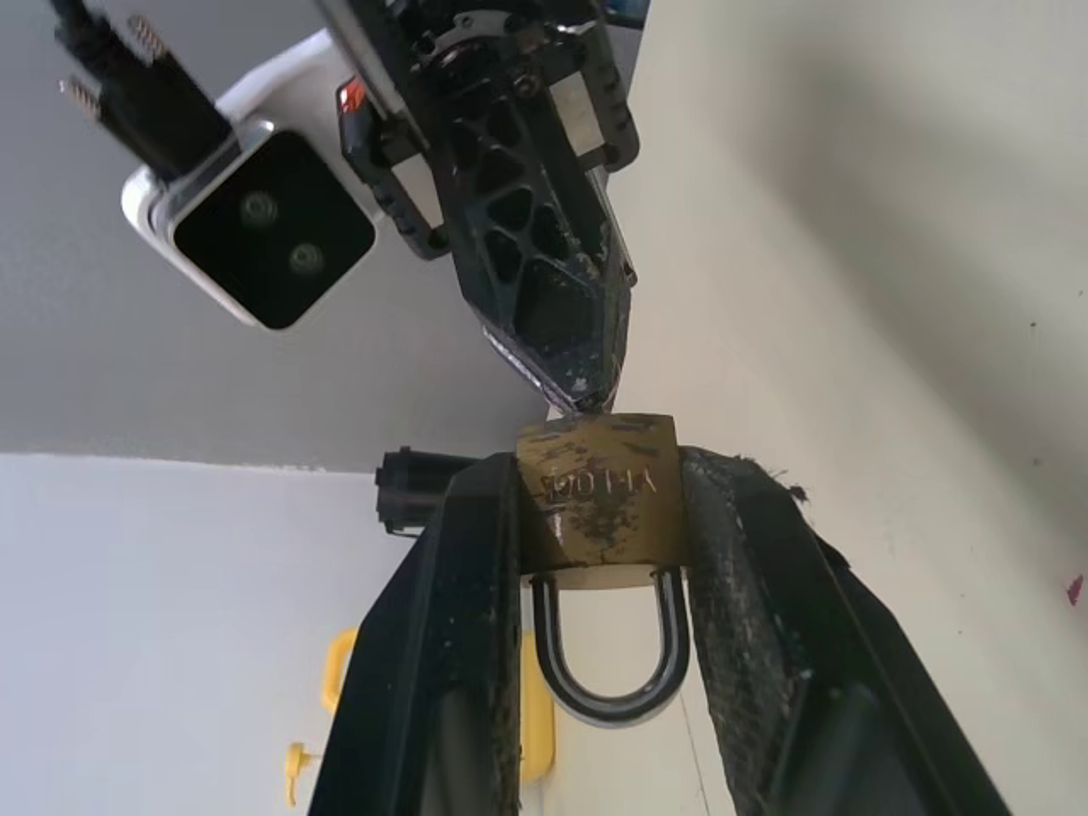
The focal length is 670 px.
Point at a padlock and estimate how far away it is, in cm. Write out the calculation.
Location: (602, 519)
Opposite edges: (600, 415), (610, 726)
Apparent size = √((610 - 600)² + (726 - 415)²) = 311 px
Actual size ≈ 4.4 cm
Depth = focal length · actual size / apparent size = 670 · 4.4 / 311 = 9.5 cm
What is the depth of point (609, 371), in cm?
10.8
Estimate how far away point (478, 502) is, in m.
0.082
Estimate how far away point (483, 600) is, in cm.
6.6
